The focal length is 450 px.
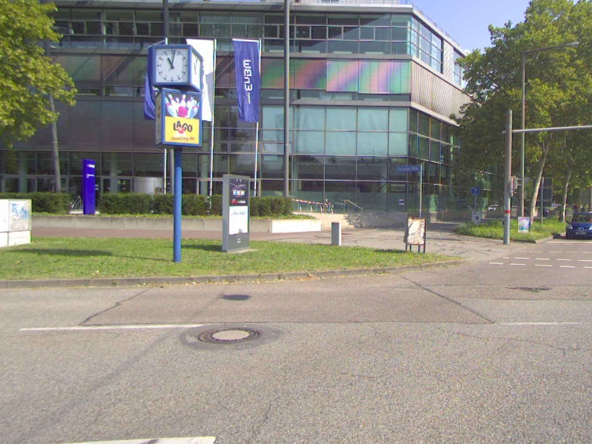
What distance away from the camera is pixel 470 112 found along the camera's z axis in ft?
96.9

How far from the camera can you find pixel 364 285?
31.5 feet

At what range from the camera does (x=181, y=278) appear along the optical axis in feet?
32.6

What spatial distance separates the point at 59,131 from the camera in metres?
37.1

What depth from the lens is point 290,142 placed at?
36349mm

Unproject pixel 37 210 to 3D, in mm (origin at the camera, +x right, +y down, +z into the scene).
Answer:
(-13606, -616, 24603)

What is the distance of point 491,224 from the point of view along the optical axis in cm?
2929

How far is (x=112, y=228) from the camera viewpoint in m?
22.6

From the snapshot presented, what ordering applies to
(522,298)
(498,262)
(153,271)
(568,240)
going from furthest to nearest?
(568,240) → (498,262) → (153,271) → (522,298)

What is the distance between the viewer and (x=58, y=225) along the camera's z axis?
23832 millimetres

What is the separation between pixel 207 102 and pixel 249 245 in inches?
522

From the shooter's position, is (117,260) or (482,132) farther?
(482,132)

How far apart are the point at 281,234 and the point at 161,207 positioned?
802 centimetres

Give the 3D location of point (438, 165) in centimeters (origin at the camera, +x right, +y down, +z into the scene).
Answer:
(1739, -660, 5330)

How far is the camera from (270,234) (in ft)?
67.3

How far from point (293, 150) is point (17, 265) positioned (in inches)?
1077

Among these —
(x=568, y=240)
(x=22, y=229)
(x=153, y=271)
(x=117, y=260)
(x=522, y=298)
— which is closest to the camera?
(x=522, y=298)

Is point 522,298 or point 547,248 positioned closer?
point 522,298

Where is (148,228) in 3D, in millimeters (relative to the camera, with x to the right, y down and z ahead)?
(-7277, 295, 22825)

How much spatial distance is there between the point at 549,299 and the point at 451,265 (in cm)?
512

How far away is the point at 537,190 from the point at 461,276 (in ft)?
95.7

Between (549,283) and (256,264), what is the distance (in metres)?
6.97

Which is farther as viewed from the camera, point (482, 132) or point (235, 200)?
point (482, 132)
